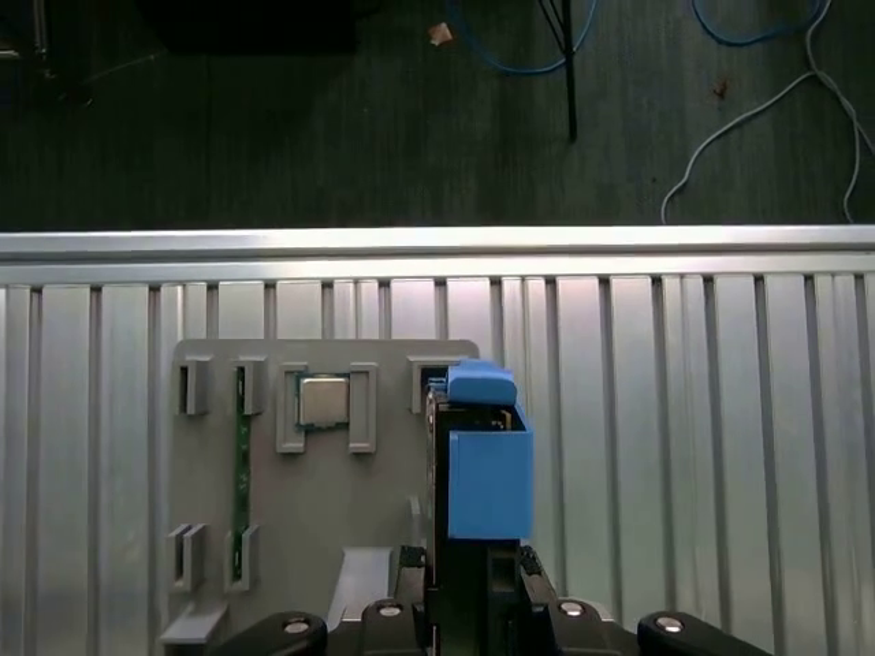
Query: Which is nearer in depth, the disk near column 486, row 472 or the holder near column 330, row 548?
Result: disk
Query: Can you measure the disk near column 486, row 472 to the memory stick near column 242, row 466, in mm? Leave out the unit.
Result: 266
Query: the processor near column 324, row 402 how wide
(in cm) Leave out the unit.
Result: 3.2
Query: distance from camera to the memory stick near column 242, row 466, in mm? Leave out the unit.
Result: 345
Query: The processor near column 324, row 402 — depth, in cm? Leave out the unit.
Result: 35.6
